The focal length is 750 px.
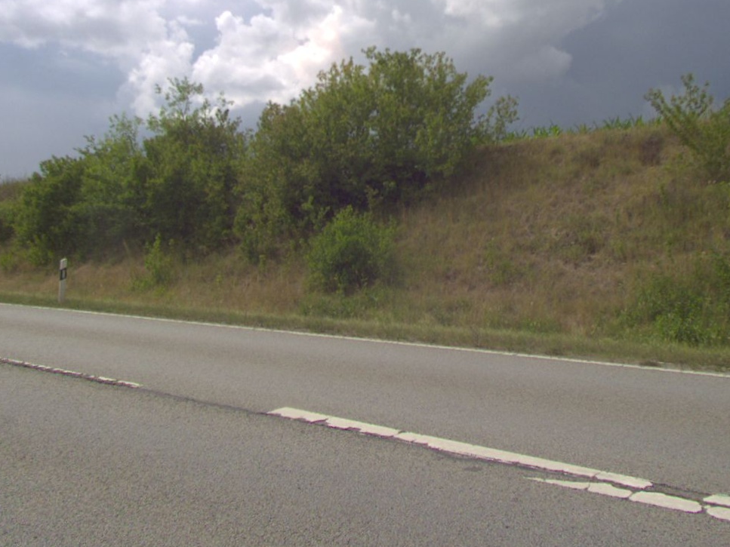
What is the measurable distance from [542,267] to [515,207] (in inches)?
100

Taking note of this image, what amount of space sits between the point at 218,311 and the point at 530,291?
5.83 m

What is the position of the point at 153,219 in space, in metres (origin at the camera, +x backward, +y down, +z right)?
(-22.35, -1.57, -6.37)

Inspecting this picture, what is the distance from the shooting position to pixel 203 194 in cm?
2115

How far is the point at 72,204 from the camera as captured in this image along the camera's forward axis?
24984mm

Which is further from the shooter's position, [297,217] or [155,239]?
[155,239]

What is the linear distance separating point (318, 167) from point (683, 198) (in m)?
8.23

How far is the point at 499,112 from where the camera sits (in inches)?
746

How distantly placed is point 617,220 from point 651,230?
0.88 m

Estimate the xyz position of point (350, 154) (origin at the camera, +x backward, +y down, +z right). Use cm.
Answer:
(-1841, -286, -36)

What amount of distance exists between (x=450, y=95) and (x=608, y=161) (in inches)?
168

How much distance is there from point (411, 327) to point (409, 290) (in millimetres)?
3786

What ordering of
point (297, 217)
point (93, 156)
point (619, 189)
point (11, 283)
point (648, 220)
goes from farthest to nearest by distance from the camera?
point (93, 156) > point (11, 283) > point (297, 217) > point (619, 189) > point (648, 220)

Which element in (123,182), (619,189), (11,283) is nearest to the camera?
(619,189)

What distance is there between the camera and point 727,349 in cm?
1031

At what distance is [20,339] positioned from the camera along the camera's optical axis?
1079 cm

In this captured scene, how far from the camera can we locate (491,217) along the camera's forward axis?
1637 centimetres

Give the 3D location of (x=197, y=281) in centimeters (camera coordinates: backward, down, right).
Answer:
(-1886, 20, -422)

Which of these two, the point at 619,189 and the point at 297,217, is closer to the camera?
the point at 619,189

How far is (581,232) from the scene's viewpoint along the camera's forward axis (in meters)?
14.5

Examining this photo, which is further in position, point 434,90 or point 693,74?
point 434,90

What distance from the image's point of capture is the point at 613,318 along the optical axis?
472 inches

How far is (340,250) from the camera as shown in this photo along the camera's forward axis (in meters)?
16.0
